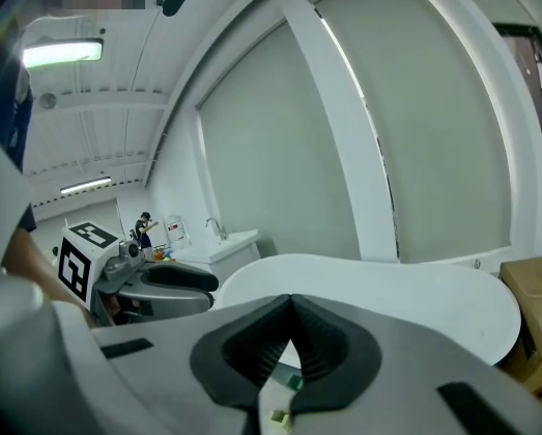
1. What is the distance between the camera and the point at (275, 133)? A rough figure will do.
111 centimetres
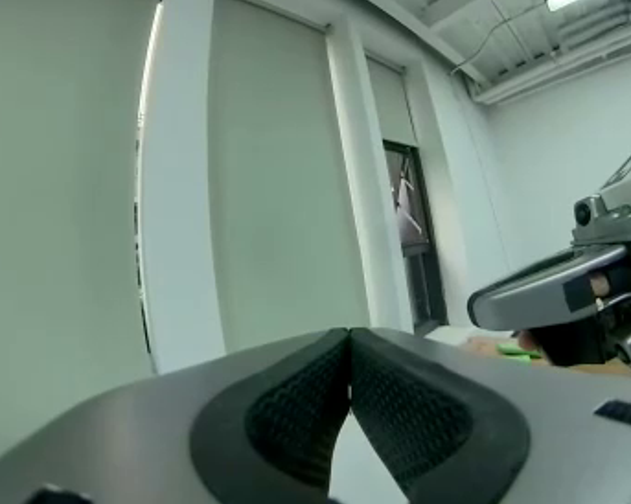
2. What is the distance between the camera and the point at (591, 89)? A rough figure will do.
166 centimetres
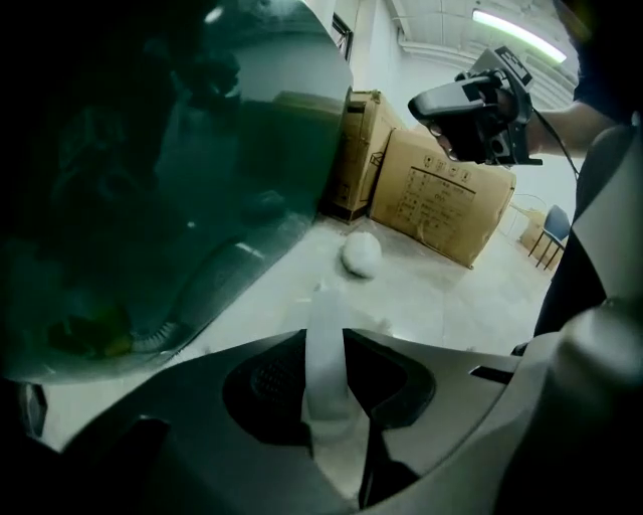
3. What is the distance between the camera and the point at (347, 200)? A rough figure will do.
63 centimetres
